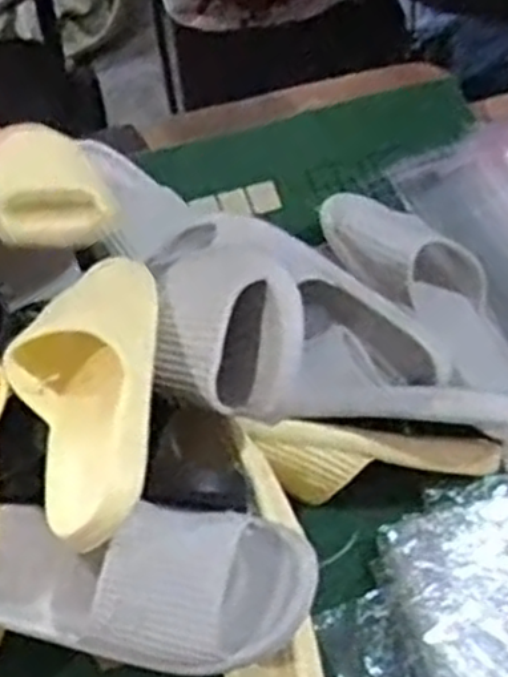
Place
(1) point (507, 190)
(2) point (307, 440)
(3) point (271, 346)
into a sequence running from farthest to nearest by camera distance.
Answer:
(1) point (507, 190)
(2) point (307, 440)
(3) point (271, 346)

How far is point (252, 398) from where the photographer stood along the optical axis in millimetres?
655

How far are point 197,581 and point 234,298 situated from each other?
190 mm

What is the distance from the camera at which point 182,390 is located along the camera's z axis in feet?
2.21

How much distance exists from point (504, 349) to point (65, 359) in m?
0.37

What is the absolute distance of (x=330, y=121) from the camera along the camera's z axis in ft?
3.04

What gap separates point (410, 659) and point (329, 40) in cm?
76.9

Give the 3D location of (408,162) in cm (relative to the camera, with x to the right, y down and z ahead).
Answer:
(14.4, -16.2, 93.5)

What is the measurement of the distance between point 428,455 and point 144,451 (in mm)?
234

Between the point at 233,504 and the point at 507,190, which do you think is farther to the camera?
the point at 507,190

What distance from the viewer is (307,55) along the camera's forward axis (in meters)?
1.25

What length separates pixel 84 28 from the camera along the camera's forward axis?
1.88 meters

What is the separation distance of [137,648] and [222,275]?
0.836ft

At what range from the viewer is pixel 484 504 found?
761 mm

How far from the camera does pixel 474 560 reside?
0.74m

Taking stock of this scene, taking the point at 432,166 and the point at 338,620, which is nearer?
the point at 338,620

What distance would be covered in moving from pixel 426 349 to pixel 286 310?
0.18 metres

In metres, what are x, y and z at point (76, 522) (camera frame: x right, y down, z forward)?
(-0.112, 0.115, 0.608)

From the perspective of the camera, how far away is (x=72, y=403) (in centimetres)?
67.8

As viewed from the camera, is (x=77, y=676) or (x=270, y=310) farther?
(x=77, y=676)

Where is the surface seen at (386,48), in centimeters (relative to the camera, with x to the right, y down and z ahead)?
(14.7, -32.2, 113.6)

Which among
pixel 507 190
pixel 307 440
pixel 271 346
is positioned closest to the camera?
pixel 271 346

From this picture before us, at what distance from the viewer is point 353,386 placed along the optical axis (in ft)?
2.33
